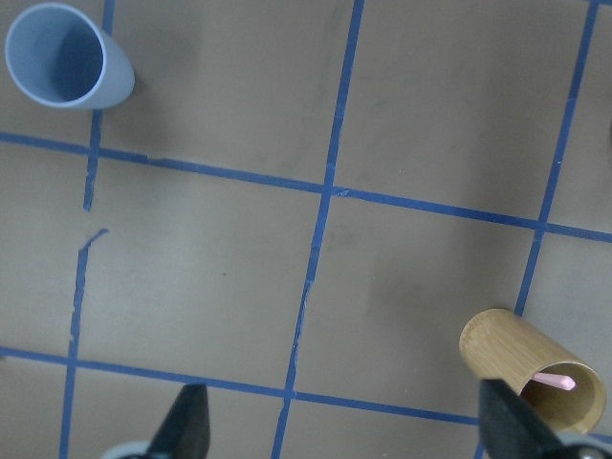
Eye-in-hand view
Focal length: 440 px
Input: Horizontally speaking, is the wooden cup right of the tool tip?
A) Yes
B) No
Output: A)
Input: Along the approach direction, how far is the wooden cup past the fingertips?
A) 13 centimeters
B) 25 centimeters
Output: B)
